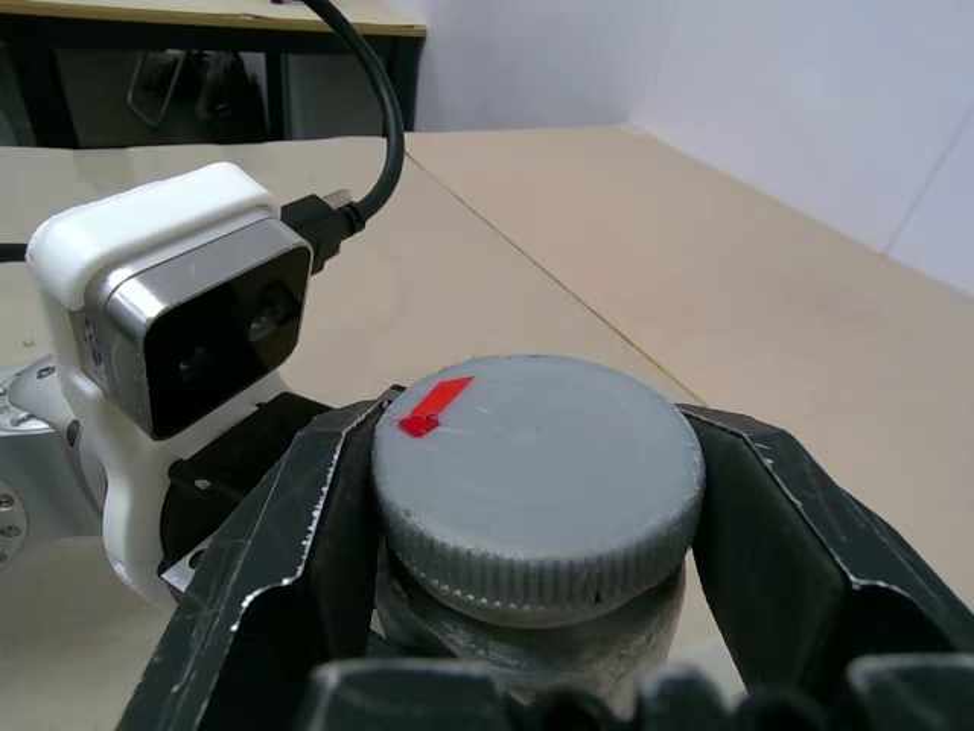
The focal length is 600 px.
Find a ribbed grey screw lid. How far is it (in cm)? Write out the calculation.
Pixel: (545, 503)
Edges: (378, 491), (702, 491)
Size in pixels = 702 - 378 = 324 px
Real size: about 4.2 cm
Distance = focal length * real size / size in pixels = 600 * 4.2 / 324 = 7.8 cm
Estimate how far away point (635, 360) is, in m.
0.412
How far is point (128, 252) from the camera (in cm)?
10.7
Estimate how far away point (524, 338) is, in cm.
41.5
